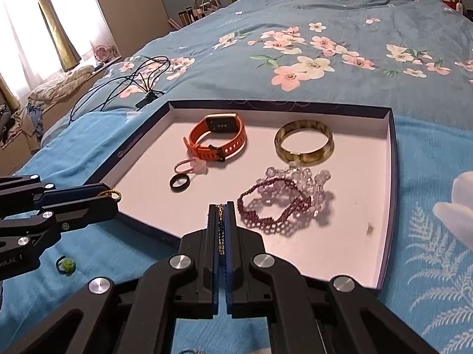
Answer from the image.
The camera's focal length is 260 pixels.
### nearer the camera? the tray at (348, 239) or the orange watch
The tray is nearer.

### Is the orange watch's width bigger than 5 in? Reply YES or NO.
NO.

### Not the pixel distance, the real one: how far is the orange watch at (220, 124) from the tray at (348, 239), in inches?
7.7 in or so.

